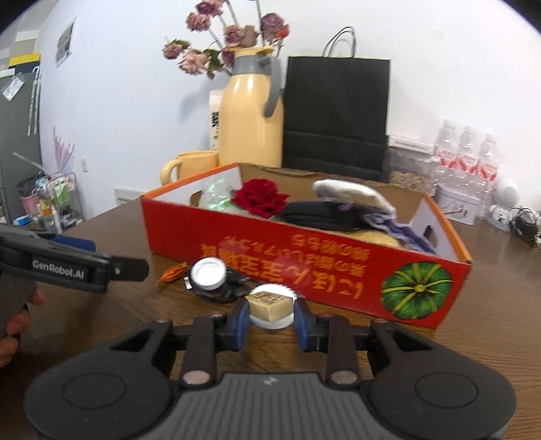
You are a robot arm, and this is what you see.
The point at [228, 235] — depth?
About 222 mm
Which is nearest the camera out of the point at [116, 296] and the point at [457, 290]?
The point at [457, 290]
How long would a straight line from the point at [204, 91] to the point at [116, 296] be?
About 775 mm
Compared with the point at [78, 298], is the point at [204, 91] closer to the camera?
No
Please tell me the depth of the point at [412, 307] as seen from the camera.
About 183 mm
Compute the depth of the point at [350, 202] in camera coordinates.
About 204 mm
